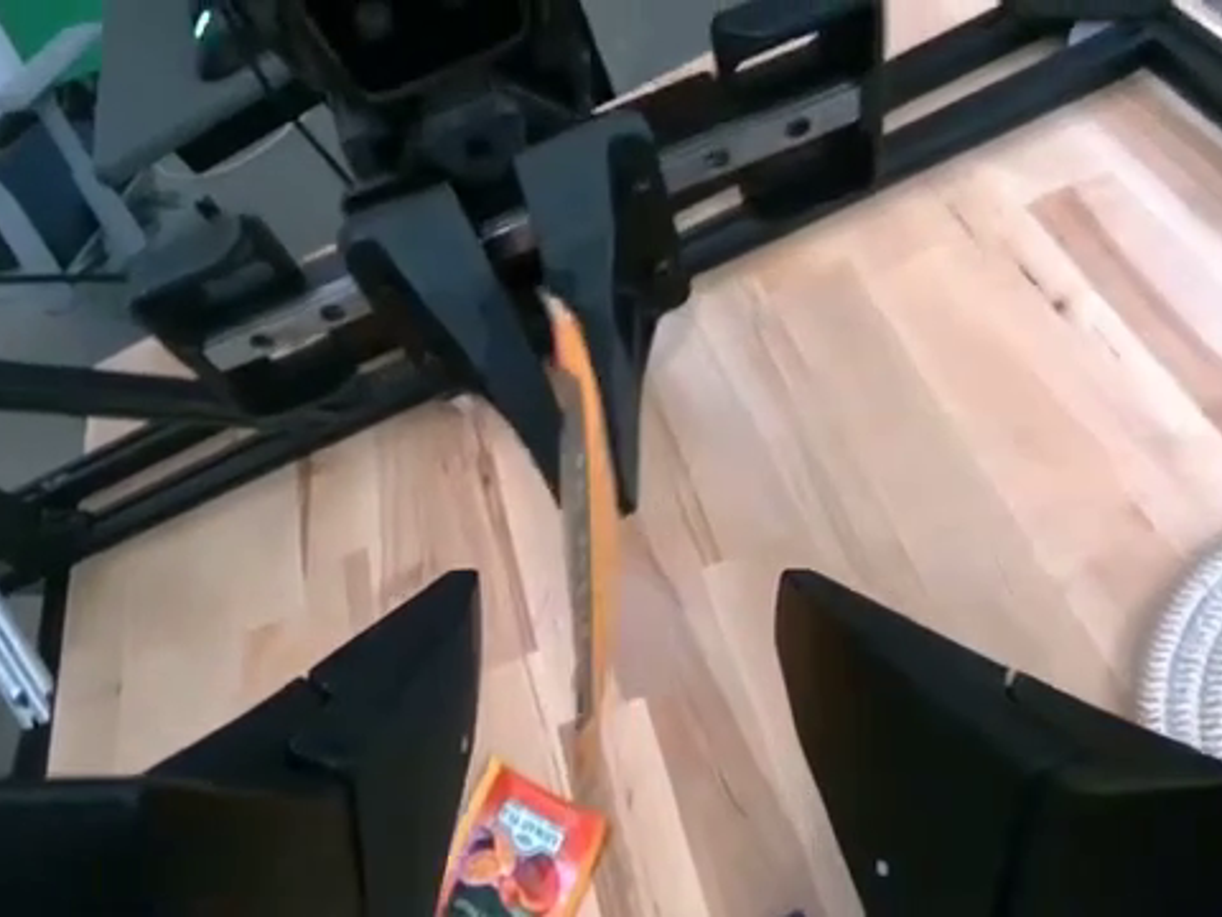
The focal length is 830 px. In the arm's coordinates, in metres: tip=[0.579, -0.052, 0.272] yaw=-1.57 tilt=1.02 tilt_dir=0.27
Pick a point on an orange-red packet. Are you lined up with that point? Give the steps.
Orange-red packet: pixel (530, 839)
Going straight down, the gripper lands at: (877, 876)
Error right in the picture ≈ -0.141 m
Error up in the picture ≈ 0.022 m
Picture right, in the arm's axes = (cos(yaw), sin(yaw)) = (cos(-1.57), sin(-1.57)) = (0.001, -1.000)
Picture up, in the arm's axes = (-sin(yaw), cos(yaw)) = (1.000, 0.001)
Move = error right × picture right + error up × picture up = -0.141 × (0.001, -1.000) + 0.022 × (1.000, 0.001) = (0.022, 0.141) m
Goal = tip + move = (0.579, -0.052) + (0.022, 0.141) = (0.601, 0.089) m
Length of the move = √(0.022² + 0.141²) = 0.143 m
Lined up (within 0.02 m)? 0.143 ≥ 0.02, so no
